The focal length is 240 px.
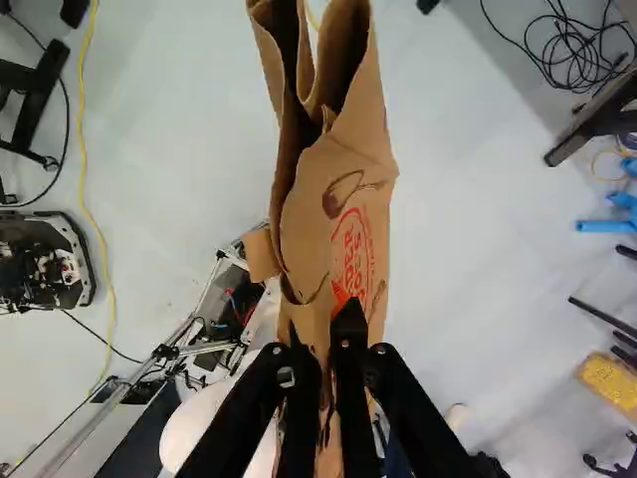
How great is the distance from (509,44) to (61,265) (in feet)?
7.689

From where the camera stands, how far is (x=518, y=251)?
1268 millimetres

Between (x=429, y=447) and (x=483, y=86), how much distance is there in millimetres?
1395

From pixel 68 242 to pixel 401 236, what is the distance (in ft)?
5.606

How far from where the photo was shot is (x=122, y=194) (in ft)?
3.937

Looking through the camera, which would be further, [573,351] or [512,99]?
[573,351]

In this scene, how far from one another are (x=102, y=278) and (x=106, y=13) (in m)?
1.296

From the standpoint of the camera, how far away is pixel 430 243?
4.158 feet

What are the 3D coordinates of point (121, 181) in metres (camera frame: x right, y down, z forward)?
(-1.032, -0.330, 1.180)

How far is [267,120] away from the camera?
1090 millimetres

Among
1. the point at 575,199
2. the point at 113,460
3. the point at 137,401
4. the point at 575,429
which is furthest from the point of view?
the point at 575,429

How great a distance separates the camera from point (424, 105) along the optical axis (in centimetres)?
106.3

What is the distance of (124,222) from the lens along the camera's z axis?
4.090 feet

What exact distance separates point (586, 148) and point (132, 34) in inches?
83.91

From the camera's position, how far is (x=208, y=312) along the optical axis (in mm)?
800

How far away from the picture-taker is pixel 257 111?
3.533 ft

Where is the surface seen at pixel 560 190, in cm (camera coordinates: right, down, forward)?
(117.3, -28.4, 116.4)

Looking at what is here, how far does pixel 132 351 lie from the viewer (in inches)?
59.26

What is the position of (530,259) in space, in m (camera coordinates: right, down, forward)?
(1.108, 0.066, 1.280)

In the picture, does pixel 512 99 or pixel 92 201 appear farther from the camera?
pixel 92 201

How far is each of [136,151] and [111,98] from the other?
0.245 metres

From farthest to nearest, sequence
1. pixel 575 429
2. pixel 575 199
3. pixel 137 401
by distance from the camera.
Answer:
1. pixel 575 429
2. pixel 137 401
3. pixel 575 199

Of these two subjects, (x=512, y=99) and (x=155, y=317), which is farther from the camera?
(x=155, y=317)
